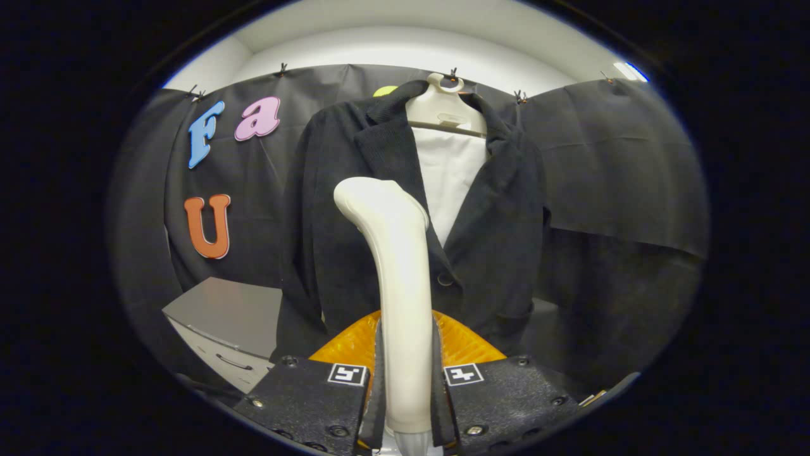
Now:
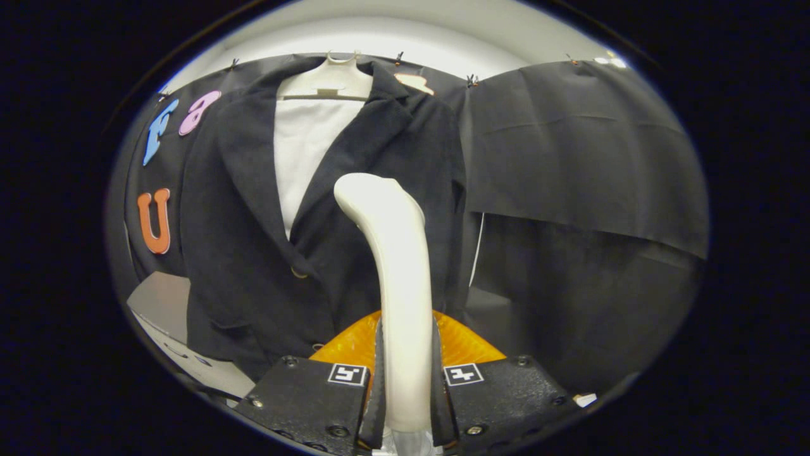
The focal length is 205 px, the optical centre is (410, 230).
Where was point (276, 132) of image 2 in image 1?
[420, 161]
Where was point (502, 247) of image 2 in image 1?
[555, 256]
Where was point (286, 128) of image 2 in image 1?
[427, 157]
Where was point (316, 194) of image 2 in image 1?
[465, 219]
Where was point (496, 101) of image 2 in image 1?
[546, 119]
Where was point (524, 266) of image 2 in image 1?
[573, 274]
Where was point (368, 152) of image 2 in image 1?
[504, 186]
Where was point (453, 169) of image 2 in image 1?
[545, 199]
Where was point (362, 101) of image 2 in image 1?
[482, 138]
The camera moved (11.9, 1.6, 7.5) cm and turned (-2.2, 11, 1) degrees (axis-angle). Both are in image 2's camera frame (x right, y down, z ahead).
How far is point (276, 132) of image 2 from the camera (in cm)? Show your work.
In image 1: (420, 161)
Lens distortion: too large to triangulate
Estimated depth ≈ 17.2 cm
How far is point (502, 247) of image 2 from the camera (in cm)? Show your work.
In image 1: (555, 256)
Lens distortion: too large to triangulate
Estimated depth ≈ 77.9 cm
